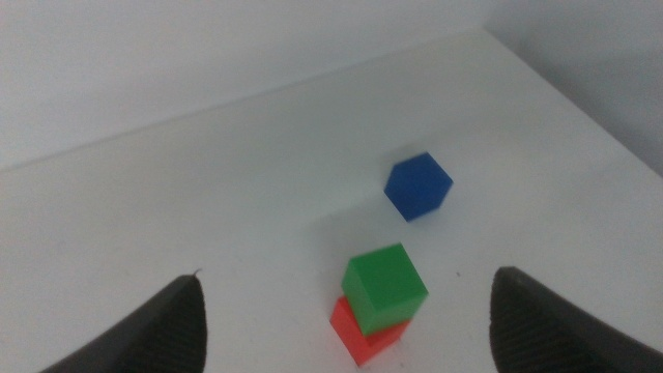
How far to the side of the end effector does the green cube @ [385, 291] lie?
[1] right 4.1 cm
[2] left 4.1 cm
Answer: [1] right 4.1 cm
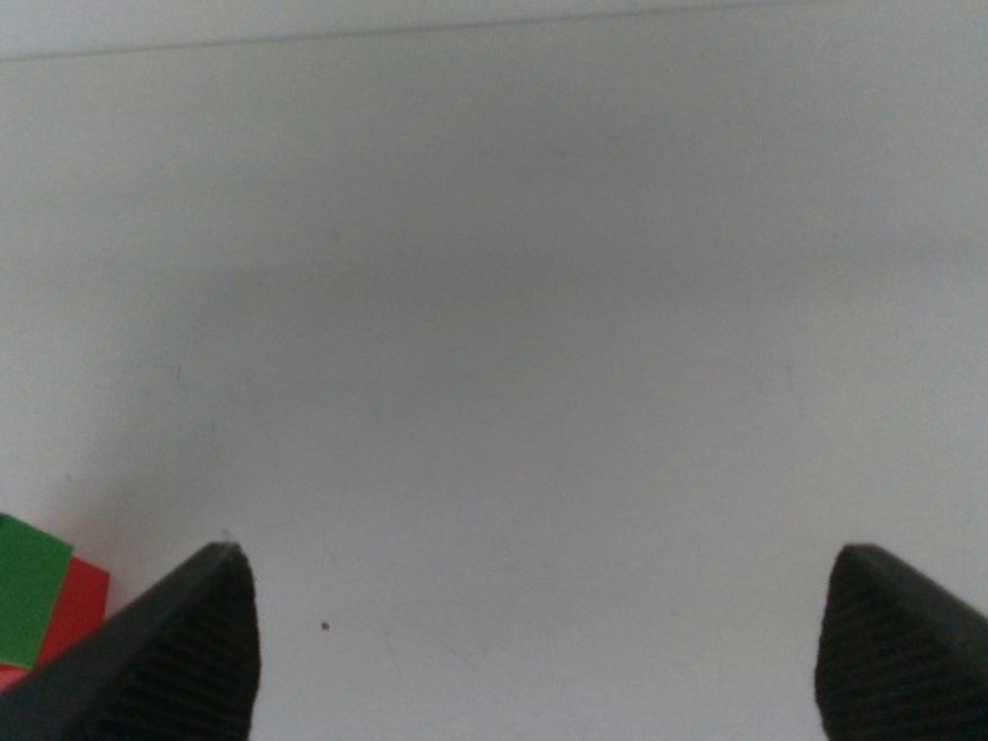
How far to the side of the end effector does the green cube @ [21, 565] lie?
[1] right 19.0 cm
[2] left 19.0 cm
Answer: [2] left 19.0 cm
